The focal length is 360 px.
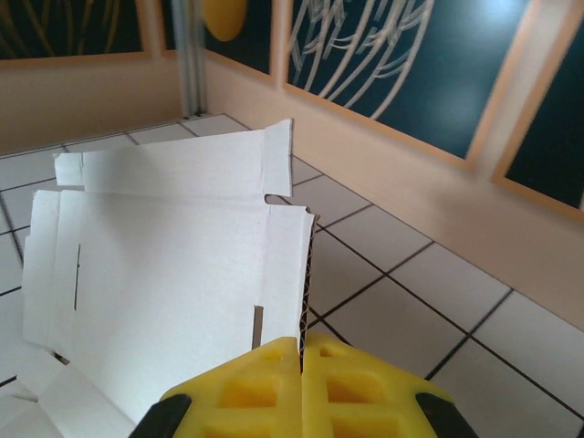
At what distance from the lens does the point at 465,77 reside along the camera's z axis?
35.9 cm

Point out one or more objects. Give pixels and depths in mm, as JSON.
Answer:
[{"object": "paper box", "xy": [164, 264], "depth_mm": 176}]

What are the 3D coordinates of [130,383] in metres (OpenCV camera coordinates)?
(-0.089, 0.089, 0.197)

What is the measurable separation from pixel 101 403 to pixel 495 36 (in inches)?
16.84

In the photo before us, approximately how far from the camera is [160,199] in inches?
7.10

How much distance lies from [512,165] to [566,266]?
0.110 meters

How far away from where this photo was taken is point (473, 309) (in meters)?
0.364

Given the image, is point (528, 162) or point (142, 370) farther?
point (528, 162)

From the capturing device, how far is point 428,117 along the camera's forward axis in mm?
403

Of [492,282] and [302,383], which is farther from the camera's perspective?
[492,282]

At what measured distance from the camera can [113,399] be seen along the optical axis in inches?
8.36

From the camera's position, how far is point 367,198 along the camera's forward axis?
0.516 metres

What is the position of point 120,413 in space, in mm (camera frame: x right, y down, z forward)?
(-99, 110, 206)

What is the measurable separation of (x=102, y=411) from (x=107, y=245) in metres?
0.100

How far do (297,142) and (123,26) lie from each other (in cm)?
38.5

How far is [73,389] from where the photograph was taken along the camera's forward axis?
23.9cm

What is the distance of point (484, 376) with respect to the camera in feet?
0.999

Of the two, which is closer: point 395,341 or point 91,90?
point 395,341
